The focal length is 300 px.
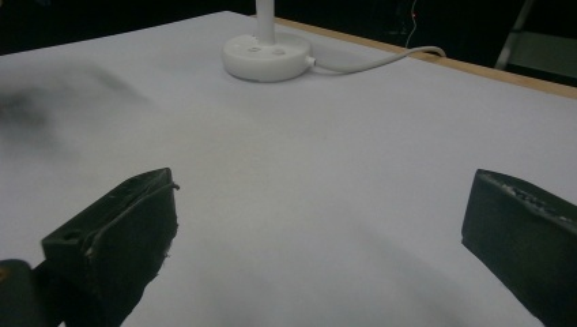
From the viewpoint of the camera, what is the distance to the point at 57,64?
1.335ft

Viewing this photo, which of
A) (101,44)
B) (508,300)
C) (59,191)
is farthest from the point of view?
(101,44)

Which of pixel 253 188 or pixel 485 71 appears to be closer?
pixel 253 188

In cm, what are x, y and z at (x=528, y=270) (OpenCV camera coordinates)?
(5.5, 2.4, 6.7)

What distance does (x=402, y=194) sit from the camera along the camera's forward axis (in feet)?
0.700

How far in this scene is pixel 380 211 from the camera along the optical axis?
20.0 centimetres

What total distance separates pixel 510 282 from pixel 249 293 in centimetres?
11.9

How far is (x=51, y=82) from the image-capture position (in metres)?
0.363

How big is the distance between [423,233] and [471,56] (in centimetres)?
182.3

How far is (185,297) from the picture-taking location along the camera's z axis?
0.154 metres

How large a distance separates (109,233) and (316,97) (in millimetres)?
291

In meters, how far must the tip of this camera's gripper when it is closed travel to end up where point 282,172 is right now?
0.120

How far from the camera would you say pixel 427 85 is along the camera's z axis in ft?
1.161

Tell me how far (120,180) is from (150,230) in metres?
0.177

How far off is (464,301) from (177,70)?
39.0cm

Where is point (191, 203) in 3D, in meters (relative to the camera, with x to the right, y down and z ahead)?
(-0.067, 0.028, 0.206)

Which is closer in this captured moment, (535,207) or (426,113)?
(535,207)

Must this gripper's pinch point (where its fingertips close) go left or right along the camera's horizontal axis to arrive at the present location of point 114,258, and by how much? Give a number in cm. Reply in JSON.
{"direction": "left", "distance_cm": 4.5}

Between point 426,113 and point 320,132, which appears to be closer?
point 320,132

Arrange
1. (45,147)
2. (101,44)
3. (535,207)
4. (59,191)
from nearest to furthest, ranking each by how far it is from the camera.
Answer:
(535,207)
(59,191)
(45,147)
(101,44)

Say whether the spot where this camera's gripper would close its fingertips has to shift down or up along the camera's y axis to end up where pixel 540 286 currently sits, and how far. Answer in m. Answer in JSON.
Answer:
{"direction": "down", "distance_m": 0.021}

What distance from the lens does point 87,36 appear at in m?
0.534

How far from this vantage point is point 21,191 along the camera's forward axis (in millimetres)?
216

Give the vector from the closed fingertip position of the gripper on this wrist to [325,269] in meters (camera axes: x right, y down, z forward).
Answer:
(0.013, 0.053, 0.054)

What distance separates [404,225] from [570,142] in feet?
0.656

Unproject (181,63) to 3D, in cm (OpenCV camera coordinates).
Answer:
(-14.7, -13.8, 40.9)

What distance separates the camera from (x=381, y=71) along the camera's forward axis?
38.6cm
